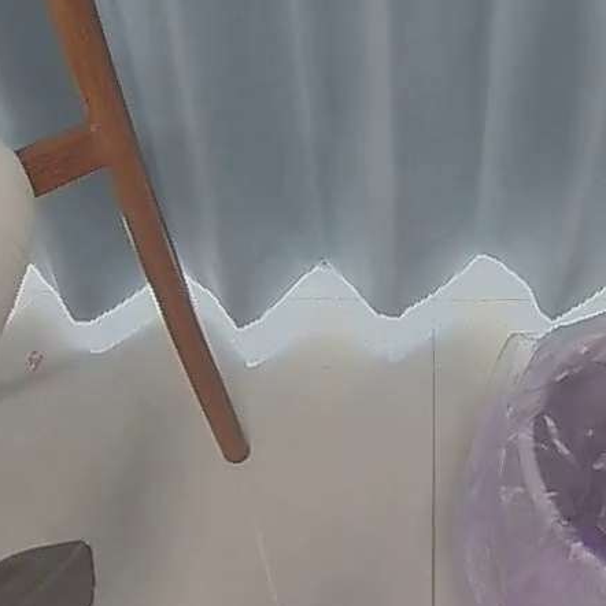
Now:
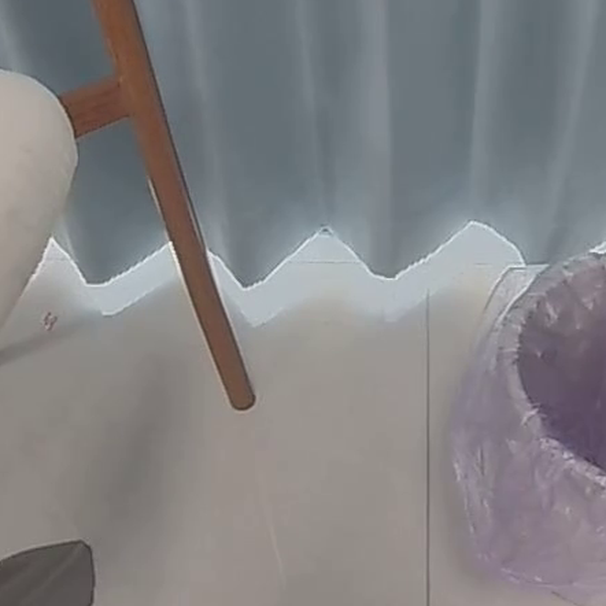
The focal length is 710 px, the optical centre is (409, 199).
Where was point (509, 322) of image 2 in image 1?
[518, 379]
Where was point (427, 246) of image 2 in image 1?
[433, 282]
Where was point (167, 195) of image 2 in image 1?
[146, 243]
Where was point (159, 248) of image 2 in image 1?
[144, 290]
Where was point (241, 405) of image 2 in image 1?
[234, 457]
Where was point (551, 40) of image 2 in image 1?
[568, 68]
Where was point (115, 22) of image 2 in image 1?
[86, 62]
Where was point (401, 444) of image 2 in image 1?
[405, 498]
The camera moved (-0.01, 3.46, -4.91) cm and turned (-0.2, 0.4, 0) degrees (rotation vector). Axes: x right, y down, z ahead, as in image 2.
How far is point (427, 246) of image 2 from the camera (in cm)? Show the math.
Match in image 1: (433, 282)
Lens distortion: small
Corrected for the turn = (433, 282) rotated by (0.2, -0.4, 0) degrees = (428, 279)
Shift in y = 279 − 246 = 33 px
Pixels from centre = 279 − 199 = 80 px
Depth = (focal length × move down − pixels from centre × move ahead) ÷ shift = (710 × 3.46 − 80 × (-4.91)) ÷ 33 = (2456.6 − (-392.8)) ÷ 33 = 2849.4 ÷ 33 = 86.3 cm
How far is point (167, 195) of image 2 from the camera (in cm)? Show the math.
Match in image 1: (146, 243)
Lens distortion: too large to triangulate
Estimated depth ≈ 54.3 cm
